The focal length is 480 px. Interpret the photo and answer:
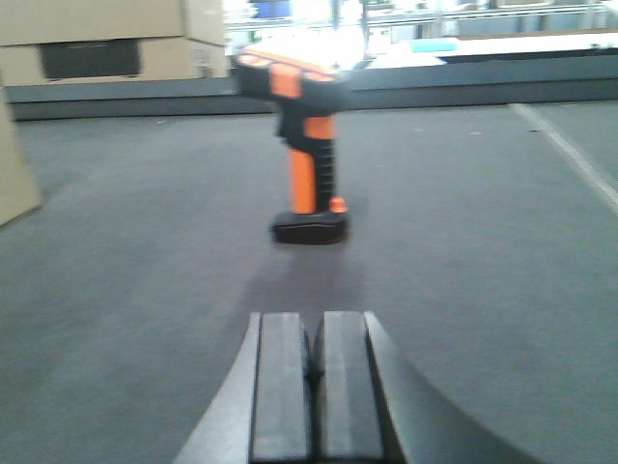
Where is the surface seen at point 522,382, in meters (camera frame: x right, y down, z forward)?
(0.126, 0.098, 0.286)

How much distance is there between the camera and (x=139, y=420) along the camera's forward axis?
0.925 feet

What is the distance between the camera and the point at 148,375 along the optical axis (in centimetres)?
31.6

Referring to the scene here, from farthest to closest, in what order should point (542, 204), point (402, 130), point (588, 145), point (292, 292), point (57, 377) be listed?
point (402, 130), point (588, 145), point (542, 204), point (292, 292), point (57, 377)

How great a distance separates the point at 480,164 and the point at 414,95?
1.133ft

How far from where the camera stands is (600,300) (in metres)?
0.351

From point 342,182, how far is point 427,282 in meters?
0.250

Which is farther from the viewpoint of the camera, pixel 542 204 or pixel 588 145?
pixel 588 145

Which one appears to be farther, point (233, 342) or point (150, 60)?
point (150, 60)

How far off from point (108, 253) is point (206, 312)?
0.165 m

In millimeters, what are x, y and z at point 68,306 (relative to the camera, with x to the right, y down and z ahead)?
(-199, 74, 399)

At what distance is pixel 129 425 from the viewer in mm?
279

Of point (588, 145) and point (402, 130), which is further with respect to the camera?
point (402, 130)

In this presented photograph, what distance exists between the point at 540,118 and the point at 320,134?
1.794 ft

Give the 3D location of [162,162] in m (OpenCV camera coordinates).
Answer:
(-0.229, -0.084, 0.750)

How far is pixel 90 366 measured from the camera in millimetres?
328

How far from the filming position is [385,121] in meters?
0.869

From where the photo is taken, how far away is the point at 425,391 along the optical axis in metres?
0.087

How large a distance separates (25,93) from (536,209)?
104.9 cm

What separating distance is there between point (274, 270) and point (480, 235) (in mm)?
198

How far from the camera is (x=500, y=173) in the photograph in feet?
1.962

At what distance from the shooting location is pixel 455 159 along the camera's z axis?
0.655 meters

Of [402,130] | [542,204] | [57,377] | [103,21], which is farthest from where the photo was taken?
[103,21]
